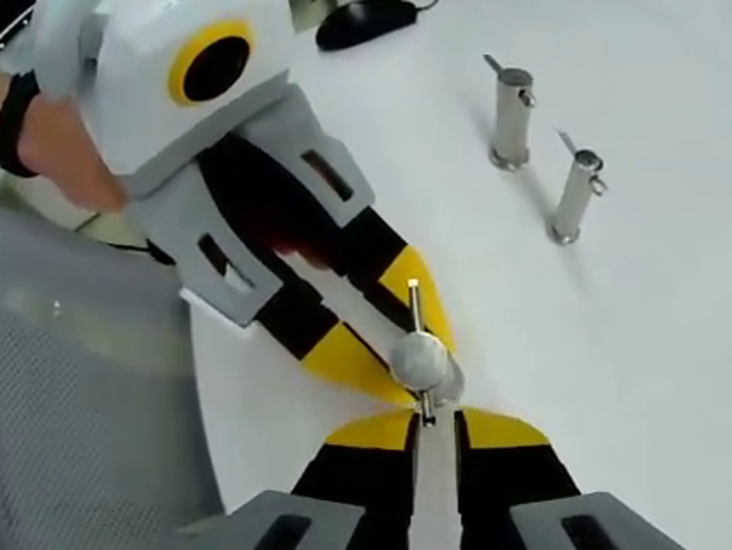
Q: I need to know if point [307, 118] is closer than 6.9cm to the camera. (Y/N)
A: N
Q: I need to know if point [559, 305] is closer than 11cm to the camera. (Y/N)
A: N
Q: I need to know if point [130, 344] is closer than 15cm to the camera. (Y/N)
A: N
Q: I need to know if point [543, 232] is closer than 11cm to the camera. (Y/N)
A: N
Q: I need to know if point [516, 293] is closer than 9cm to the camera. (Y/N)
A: N
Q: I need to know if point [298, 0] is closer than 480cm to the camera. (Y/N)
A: Y
